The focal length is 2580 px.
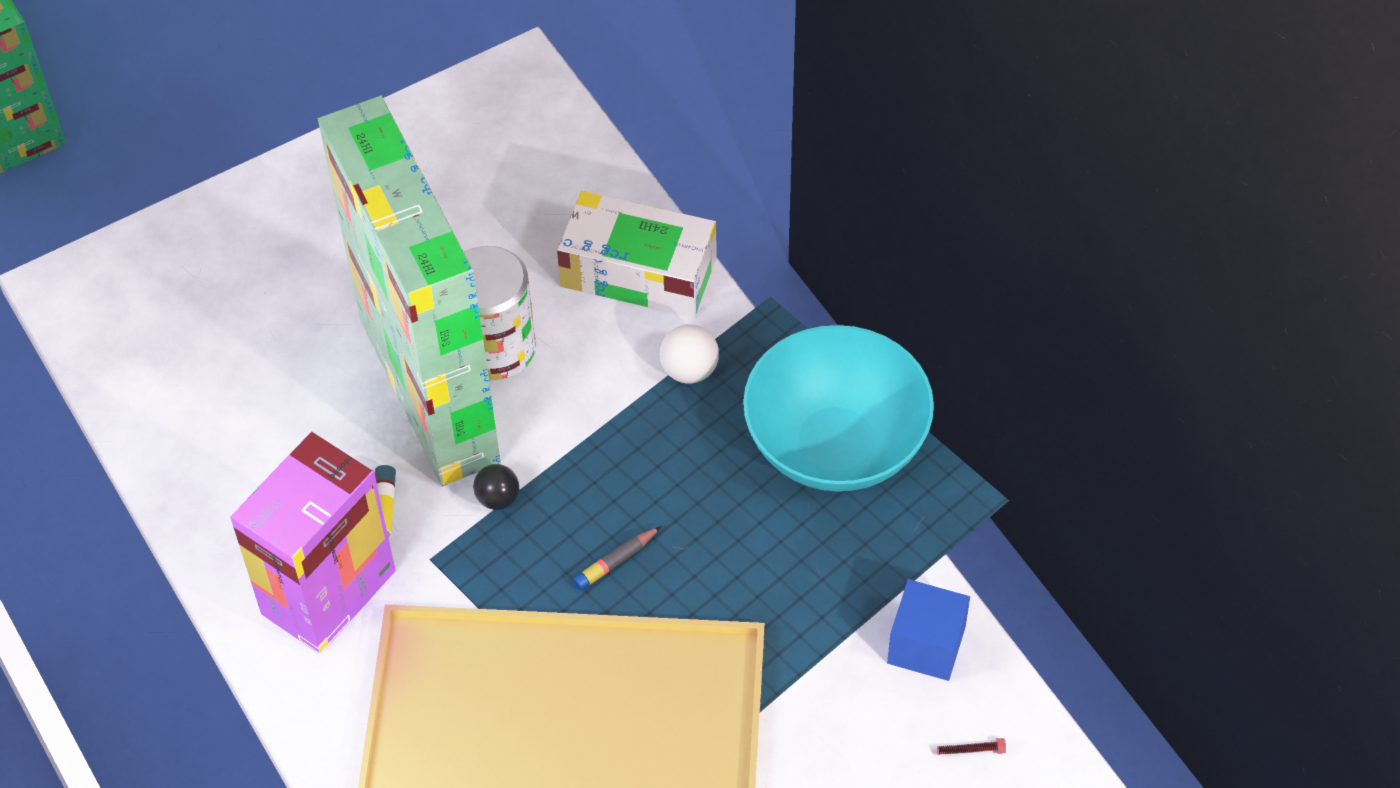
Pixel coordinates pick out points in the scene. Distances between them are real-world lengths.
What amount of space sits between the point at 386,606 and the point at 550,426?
0.752 feet

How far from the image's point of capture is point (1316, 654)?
2392 millimetres

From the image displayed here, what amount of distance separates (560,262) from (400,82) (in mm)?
1063

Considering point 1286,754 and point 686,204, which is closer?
point 1286,754

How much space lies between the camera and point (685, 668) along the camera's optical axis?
2.148m

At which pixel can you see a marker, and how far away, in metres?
[613,559], 2.195 metres

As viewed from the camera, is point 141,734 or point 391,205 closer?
point 391,205

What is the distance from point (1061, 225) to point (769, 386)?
14.57 inches

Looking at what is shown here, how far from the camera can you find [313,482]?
2064mm

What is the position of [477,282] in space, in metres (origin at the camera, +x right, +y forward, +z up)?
(-0.193, 2.237, 0.096)

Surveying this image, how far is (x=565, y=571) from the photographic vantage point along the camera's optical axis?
2.203 metres

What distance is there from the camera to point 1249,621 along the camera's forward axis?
2.484 m

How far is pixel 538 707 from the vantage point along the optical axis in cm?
212.9

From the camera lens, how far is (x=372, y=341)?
232.5 centimetres

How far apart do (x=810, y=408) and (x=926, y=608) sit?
0.249m

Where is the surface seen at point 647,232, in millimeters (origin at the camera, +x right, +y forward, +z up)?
(-47, 2330, 146)

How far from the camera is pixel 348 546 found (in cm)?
210.1

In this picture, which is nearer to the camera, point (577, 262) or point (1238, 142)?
point (1238, 142)

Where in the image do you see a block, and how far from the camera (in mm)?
(928,629), 2108 mm
